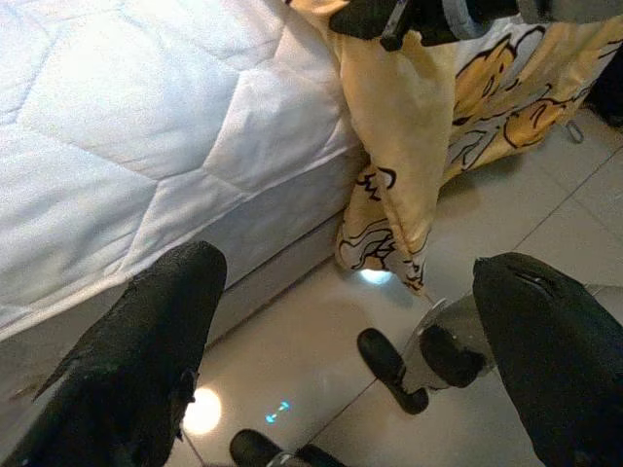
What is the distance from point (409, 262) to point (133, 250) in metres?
0.401

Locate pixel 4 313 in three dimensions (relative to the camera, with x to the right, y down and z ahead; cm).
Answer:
(-20.5, 5.2, 26.0)

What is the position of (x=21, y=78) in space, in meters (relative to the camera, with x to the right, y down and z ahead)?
(-0.182, -0.097, 0.245)

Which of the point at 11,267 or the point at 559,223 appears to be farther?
the point at 559,223

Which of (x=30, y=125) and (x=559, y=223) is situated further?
(x=559, y=223)

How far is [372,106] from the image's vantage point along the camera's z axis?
1.099ft

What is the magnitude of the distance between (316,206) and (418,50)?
0.228 meters

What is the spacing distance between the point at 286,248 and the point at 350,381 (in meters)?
0.356

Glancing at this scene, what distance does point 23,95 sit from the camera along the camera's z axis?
0.243 m

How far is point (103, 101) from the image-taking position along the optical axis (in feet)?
0.852

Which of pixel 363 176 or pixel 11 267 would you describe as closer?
pixel 11 267

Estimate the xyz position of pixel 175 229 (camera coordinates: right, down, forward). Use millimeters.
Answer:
(-110, -4, 312)

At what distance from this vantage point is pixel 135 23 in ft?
0.909

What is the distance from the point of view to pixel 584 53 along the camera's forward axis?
723 mm

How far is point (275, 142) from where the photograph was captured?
339 millimetres

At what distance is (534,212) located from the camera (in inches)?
39.69

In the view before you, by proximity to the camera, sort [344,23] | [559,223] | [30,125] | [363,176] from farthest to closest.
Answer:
[559,223]
[363,176]
[344,23]
[30,125]

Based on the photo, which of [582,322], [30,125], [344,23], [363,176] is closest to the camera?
[582,322]

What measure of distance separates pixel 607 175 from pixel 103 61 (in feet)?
4.261

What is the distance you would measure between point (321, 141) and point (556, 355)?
1.089 feet

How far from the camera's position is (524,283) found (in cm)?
8.2

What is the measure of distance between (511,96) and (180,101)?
0.539m

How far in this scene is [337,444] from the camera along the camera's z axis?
2.389ft
